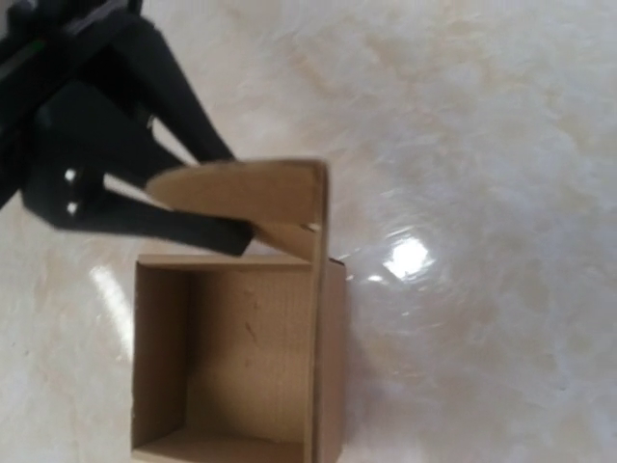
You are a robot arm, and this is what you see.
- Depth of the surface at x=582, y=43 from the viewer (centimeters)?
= 30.7
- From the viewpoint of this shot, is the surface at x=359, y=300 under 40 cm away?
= Yes.
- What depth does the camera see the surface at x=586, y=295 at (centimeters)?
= 26.7
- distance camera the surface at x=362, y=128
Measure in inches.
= 13.0
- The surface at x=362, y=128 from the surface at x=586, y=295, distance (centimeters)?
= 17.9
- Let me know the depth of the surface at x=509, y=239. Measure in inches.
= 11.3
